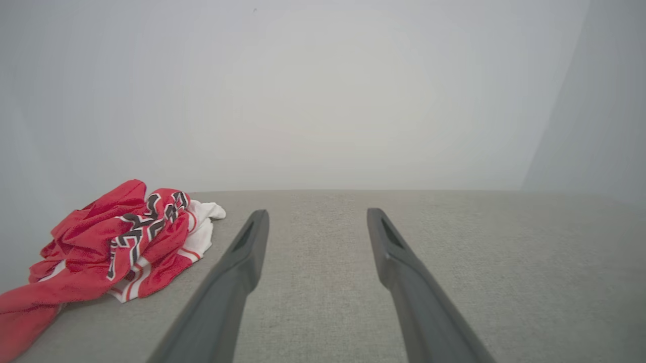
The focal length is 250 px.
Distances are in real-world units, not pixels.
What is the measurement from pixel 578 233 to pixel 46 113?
1.030 metres

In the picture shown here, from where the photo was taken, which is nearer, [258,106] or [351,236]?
[351,236]

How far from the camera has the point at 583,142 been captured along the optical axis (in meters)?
0.680

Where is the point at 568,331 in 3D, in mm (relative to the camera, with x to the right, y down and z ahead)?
(224, 146, 212)

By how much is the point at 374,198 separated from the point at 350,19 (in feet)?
1.204

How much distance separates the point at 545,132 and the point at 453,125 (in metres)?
0.289

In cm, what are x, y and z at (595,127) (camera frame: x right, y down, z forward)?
(78.2, -13.2, 67.2)

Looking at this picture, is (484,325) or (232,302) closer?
(232,302)

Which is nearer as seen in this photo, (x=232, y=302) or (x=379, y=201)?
(x=232, y=302)

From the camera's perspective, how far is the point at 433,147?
0.656 m

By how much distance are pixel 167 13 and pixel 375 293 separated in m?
0.599

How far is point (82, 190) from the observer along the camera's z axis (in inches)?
24.79

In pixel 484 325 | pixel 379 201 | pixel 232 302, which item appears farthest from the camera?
pixel 379 201

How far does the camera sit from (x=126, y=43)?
0.484m

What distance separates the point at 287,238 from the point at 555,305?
11.76 inches

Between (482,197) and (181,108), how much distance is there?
0.630 meters

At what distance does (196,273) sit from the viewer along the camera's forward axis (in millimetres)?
283

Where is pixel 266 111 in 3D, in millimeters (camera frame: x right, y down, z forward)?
(-128, -143, 567)

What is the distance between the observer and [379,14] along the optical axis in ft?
1.651

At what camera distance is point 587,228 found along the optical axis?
33.9 centimetres

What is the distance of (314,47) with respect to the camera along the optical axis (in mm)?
517

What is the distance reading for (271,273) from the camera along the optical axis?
28.0cm

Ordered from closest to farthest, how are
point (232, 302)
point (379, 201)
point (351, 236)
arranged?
point (232, 302) < point (351, 236) < point (379, 201)
